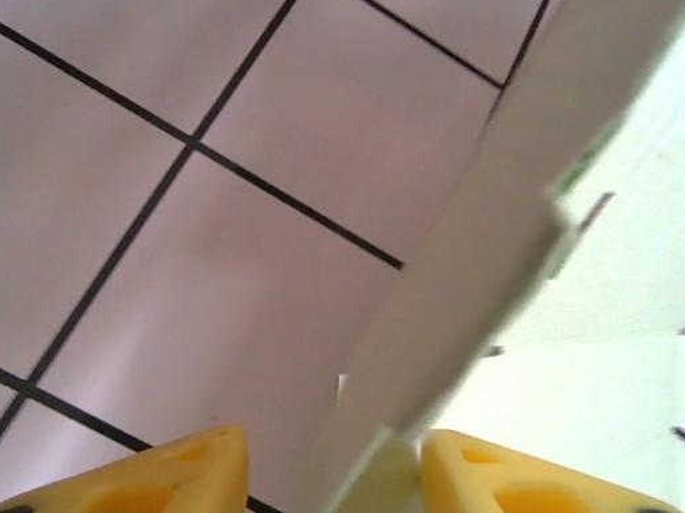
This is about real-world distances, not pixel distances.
Pixel (11, 456) lies at a distance from pixel (26, 405) of about 15mm.
From pixel (54, 350) to pixel (251, 371) it is 64mm.
In camera coordinates, pixel (386, 233) has a depth of 210mm.
The 3D distance between pixel (286, 452) and pixel (310, 425) comes to 12mm.
